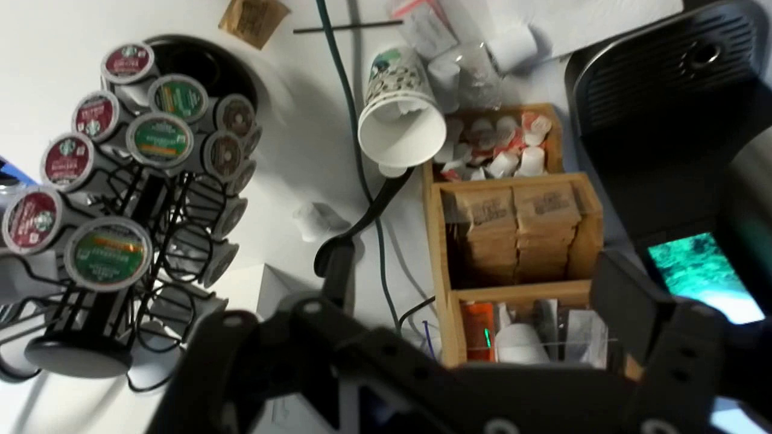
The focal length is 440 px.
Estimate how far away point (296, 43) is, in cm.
49.3
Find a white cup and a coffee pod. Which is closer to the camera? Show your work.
White cup: at (400, 119), depth ≈ 47.9 cm
Coffee pod: at (41, 213), depth ≈ 30.9 cm
Depths: 30.9 < 47.9
Closer: coffee pod
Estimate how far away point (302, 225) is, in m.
0.677
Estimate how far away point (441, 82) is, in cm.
50.5
